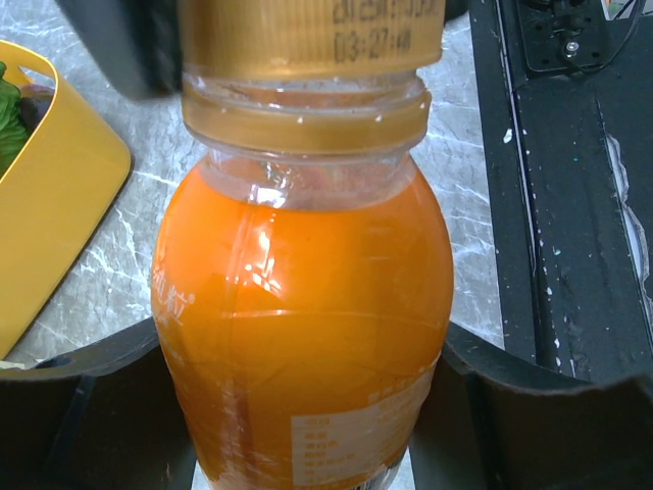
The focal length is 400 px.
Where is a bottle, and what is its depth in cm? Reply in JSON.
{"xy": [302, 270], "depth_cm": 6.1}
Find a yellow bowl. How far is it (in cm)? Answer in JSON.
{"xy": [62, 183], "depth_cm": 35.9}
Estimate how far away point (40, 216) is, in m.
0.35
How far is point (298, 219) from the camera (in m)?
0.06
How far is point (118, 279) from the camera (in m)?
0.40
